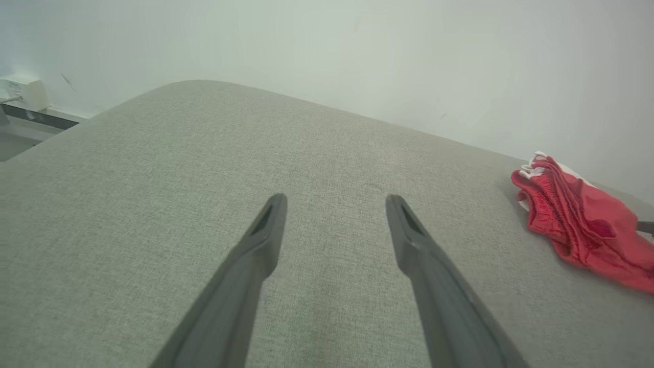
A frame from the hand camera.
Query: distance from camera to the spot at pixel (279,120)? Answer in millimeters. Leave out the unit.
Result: 354
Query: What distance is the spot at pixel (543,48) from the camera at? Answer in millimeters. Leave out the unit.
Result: 518
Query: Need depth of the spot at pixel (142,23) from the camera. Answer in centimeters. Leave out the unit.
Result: 57.8
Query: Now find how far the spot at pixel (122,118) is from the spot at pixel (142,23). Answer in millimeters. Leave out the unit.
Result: 440
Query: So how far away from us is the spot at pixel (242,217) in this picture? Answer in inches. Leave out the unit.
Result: 8.3
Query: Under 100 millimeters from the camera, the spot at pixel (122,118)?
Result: No.
